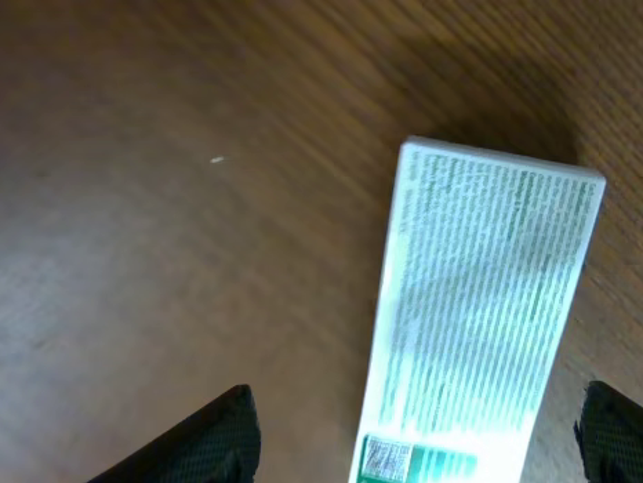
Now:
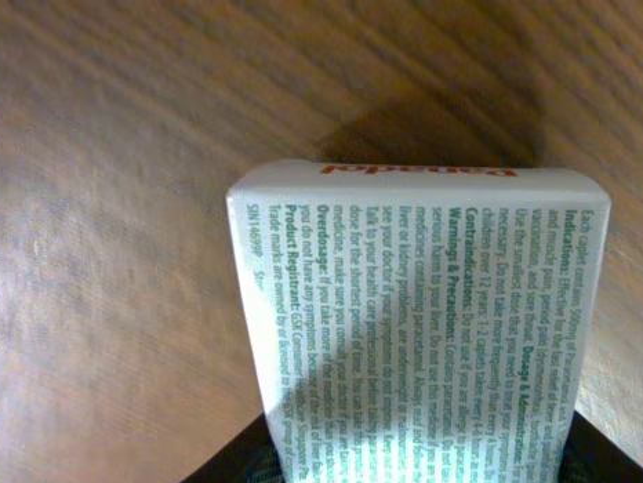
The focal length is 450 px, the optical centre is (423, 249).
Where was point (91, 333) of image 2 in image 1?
[240, 300]
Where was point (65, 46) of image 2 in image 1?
[278, 120]
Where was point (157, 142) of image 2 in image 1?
[318, 180]
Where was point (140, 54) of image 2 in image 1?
[320, 129]
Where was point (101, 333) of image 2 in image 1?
[246, 301]
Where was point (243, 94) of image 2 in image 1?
[376, 158]
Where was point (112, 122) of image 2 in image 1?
[293, 165]
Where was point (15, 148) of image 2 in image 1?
[230, 175]
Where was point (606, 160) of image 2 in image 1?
hidden
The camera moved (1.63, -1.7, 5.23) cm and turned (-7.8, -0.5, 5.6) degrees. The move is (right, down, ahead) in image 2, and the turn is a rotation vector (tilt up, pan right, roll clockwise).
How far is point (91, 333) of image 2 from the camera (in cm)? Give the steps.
In image 1: (240, 300)
Lens distortion: small
With the camera's turn undone = (240, 300) rotated by (7.8, 0.5, -5.6) degrees = (249, 256)
Parallax in x = 249 - 91 = 158 px
Pixels from centre = 249 - 423 = -174 px
Depth = (focal length × move right - pixels from centre × move ahead) / parallax = (450 × 1.63 - (-174) × 5.23) / 158 = (733.5 - (-910.02)) / 158 = 1643.52 / 158 = 10.4 cm
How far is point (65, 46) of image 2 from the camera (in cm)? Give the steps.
In image 1: (278, 120)
Lens distortion: small
With the camera's turn undone = (278, 120) rotated by (7.8, 0.5, -5.6) degrees = (260, 67)
Parallax in x = 260 - 65 = 195 px
Pixels from centre = 260 - 423 = -163 px
Depth = (focal length × move right - pixels from centre × move ahead) / parallax = (450 × 1.63 - (-163) × 5.23) / 195 = (733.5 - (-852.49)) / 195 = 1585.99 / 195 = 8.1 cm
